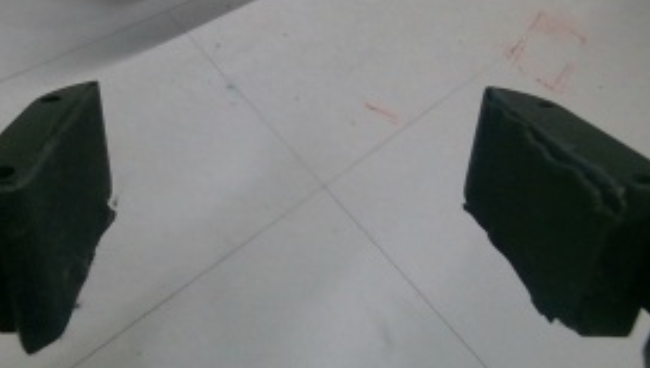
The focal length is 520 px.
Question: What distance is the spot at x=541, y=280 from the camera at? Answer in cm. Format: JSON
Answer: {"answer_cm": 9.2}

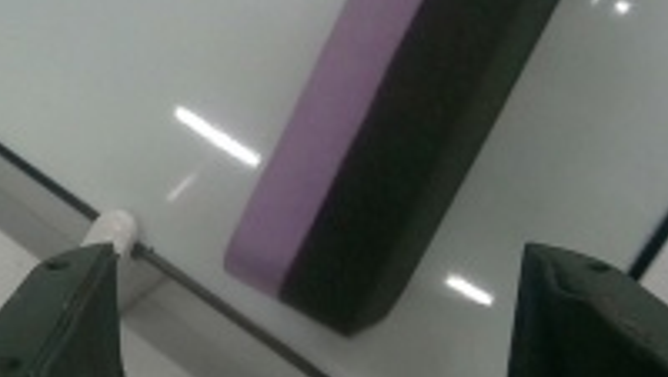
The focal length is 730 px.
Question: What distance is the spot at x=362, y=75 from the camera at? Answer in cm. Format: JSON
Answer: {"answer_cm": 13.2}

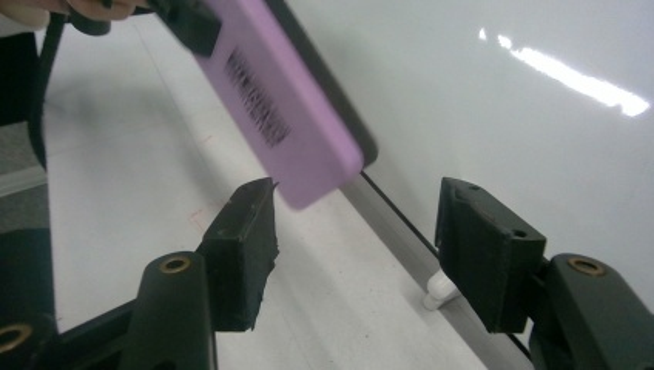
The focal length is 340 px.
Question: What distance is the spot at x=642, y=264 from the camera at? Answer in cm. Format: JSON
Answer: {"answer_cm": 13.5}

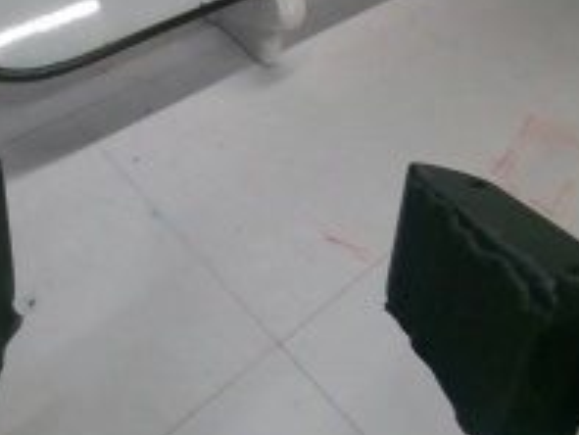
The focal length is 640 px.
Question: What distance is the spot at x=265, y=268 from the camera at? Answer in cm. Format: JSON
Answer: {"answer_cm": 18.2}

